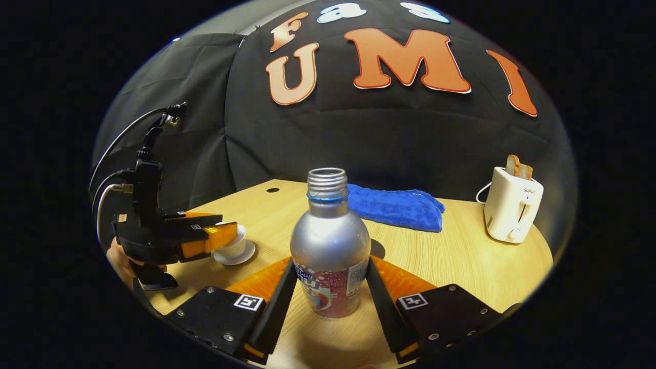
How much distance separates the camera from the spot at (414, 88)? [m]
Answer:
0.326
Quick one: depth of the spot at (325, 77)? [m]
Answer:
0.439
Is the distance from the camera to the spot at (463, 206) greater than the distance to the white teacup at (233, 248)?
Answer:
yes
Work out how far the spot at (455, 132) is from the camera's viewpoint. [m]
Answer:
0.324
